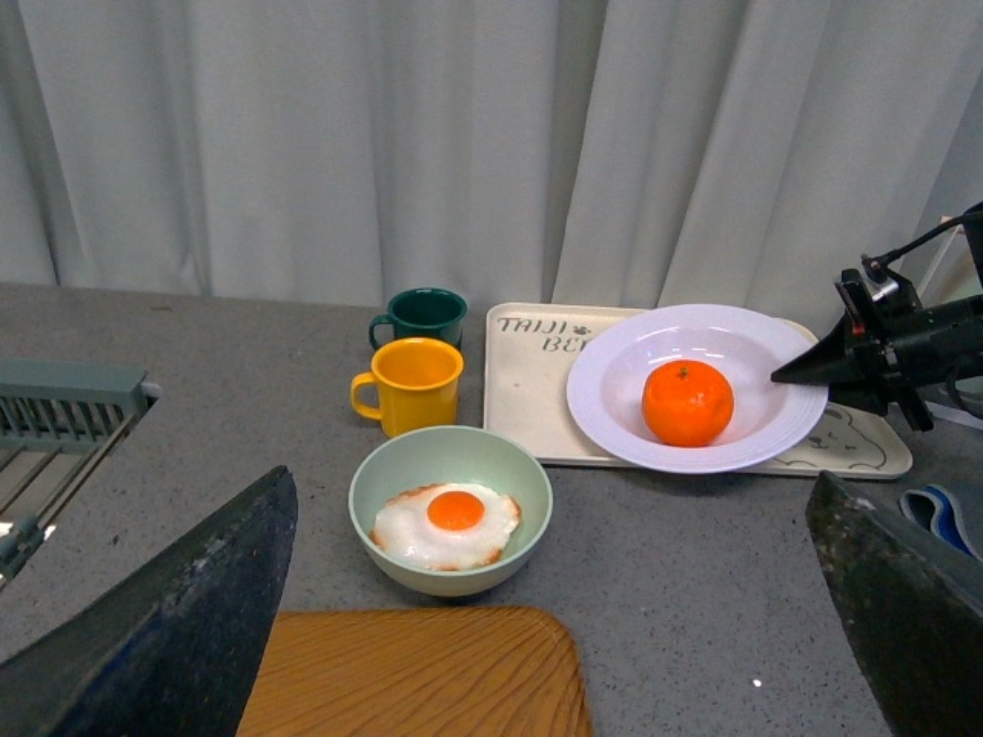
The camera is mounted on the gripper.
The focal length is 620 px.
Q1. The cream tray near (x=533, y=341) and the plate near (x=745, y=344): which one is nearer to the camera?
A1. the plate

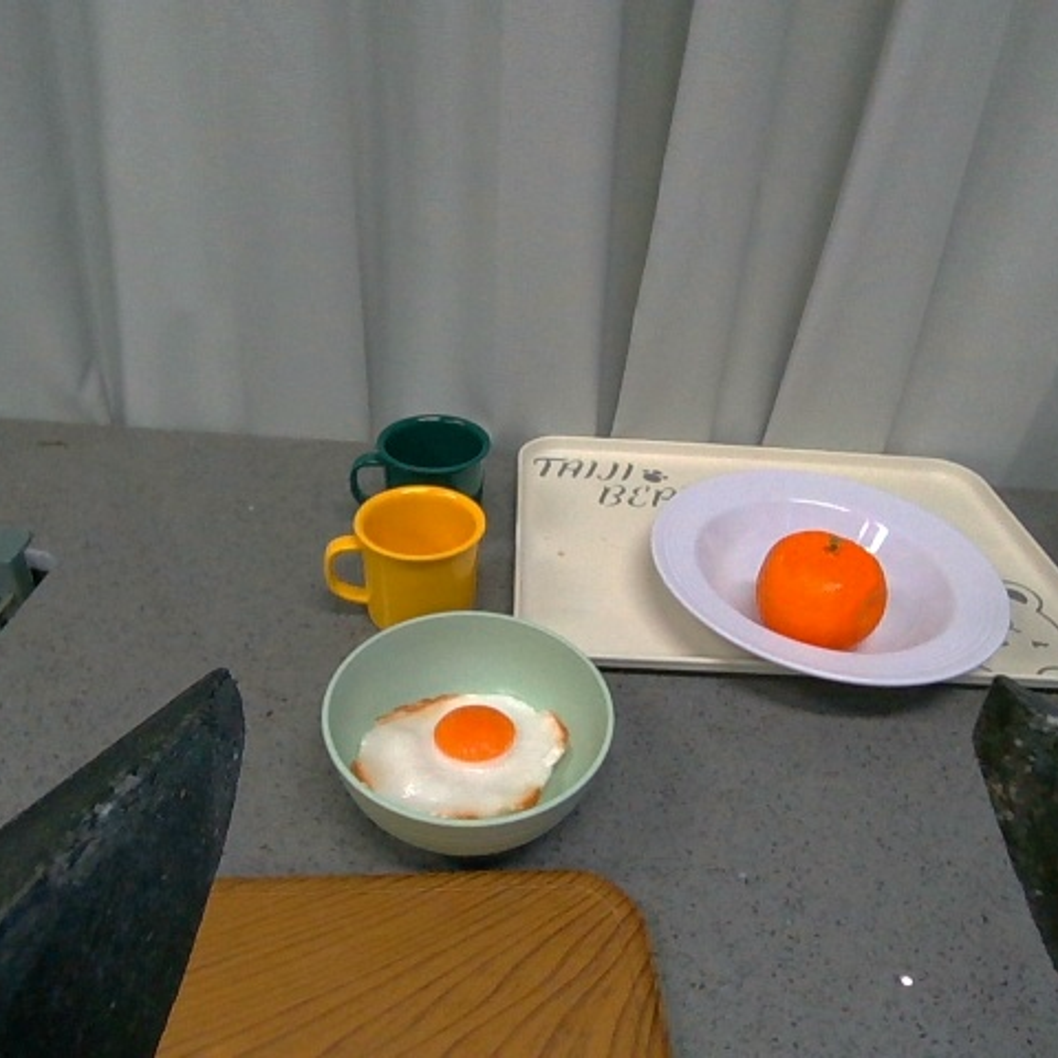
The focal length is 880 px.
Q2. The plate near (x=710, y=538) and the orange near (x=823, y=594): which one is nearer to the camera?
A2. the orange

